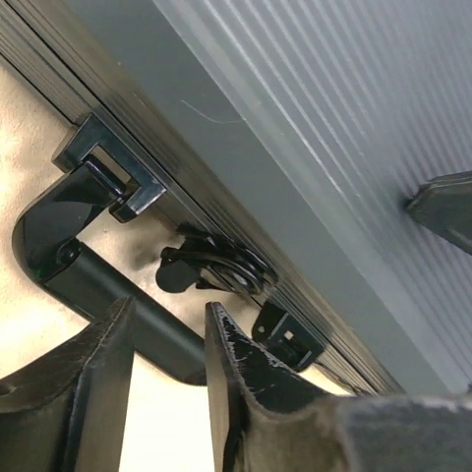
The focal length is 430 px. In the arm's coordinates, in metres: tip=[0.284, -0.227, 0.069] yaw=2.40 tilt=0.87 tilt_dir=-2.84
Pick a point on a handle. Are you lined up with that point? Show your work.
Handle: pixel (83, 270)
Going straight down, the gripper lands at: (126, 285)
Gap right in the picture ≈ -0.019 m
Gap up in the picture ≈ 0.008 m
Picture right, in the arm's axes = (cos(yaw), sin(yaw)) = (cos(2.40), sin(2.40)) = (-0.737, 0.675)
Picture up, in the arm's axes = (-sin(yaw), cos(yaw)) = (-0.675, -0.737)
Move = gap right * picture right + gap up * picture up = -0.019 * (-0.737, 0.675) + 0.008 * (-0.675, -0.737) = (0.009, -0.019) m
New position = tip + move = (0.284, -0.227) + (0.009, -0.019) = (0.293, -0.246) m
Distance to move = sqrt(0.009^2 + (-0.019)^2) = 0.021 m
Lined up (within 0.02 m)? 0.021 >= 0.02, so no
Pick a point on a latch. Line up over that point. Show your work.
Latch: pixel (113, 172)
Going straight down, the gripper lands at: (126, 285)
Gap right in the picture ≈ -0.015 m
Gap up in the picture ≈ 0.046 m
Picture right, in the arm's axes = (cos(yaw), sin(yaw)) = (cos(2.40), sin(2.40)) = (-0.737, 0.675)
Picture up, in the arm's axes = (-sin(yaw), cos(yaw)) = (-0.675, -0.737)
Move = gap right * picture right + gap up * picture up = -0.015 * (-0.737, 0.675) + 0.046 * (-0.675, -0.737) = (-0.020, -0.044) m
New position = tip + move = (0.284, -0.227) + (-0.020, -0.044) = (0.264, -0.271) m
Distance to move = sqrt((-0.020)^2 + (-0.044)^2) = 0.048 m
Lined up before moving (within 0.02 m)? 0.048 >= 0.02, so no
